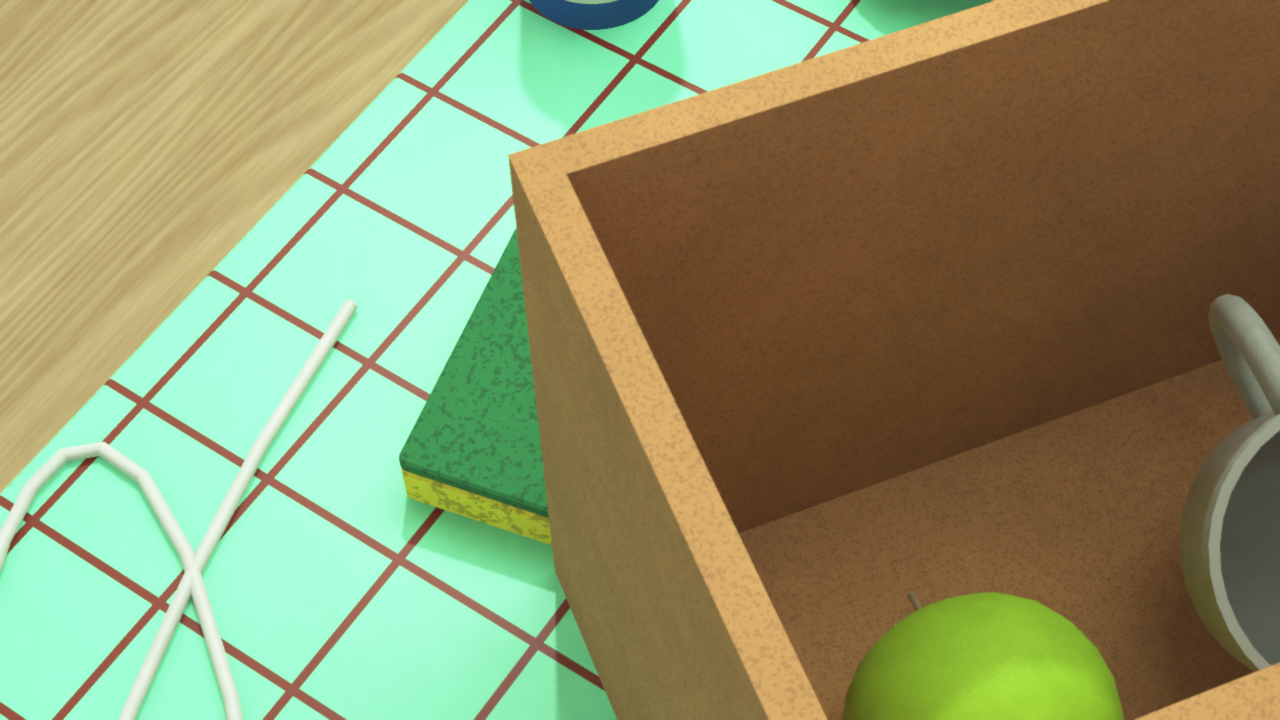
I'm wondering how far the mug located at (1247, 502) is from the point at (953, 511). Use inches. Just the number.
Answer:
4.0
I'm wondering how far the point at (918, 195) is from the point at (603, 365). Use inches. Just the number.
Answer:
5.4
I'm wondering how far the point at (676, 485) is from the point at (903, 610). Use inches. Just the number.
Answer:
9.5
